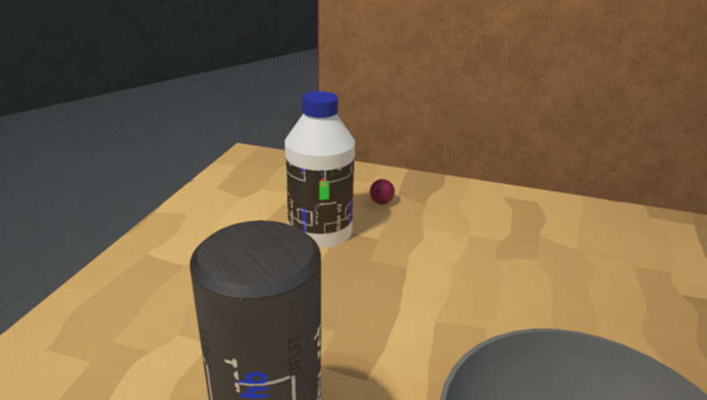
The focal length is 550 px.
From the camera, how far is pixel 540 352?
35.0 cm

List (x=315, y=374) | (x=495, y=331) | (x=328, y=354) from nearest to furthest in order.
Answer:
(x=315, y=374) → (x=328, y=354) → (x=495, y=331)

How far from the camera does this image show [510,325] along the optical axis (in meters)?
0.41

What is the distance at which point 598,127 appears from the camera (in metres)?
0.89

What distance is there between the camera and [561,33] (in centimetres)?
84.2

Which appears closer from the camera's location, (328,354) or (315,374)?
(315,374)

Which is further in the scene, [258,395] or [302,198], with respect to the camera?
[302,198]

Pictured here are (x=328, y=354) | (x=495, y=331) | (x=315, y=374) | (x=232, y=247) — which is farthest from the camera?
(x=495, y=331)

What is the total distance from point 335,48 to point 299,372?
0.76m

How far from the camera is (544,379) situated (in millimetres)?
347

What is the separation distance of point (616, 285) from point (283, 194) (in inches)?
12.94

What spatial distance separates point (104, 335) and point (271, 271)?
20.0cm

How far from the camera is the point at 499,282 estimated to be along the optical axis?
0.46m

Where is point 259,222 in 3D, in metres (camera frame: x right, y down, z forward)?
(-0.052, 0.012, 0.301)

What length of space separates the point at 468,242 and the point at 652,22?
1.740 feet

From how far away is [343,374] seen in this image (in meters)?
0.37

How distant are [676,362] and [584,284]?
0.09 m

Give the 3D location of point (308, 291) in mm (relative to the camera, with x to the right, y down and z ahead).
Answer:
(-22, 45, 268)

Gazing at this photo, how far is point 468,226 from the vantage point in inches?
21.09

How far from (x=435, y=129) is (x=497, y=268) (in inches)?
20.86

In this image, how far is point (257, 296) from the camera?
0.25 m

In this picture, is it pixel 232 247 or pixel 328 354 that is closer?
pixel 232 247

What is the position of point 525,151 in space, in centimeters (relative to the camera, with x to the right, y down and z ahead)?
(29.7, -8.4, 94.4)
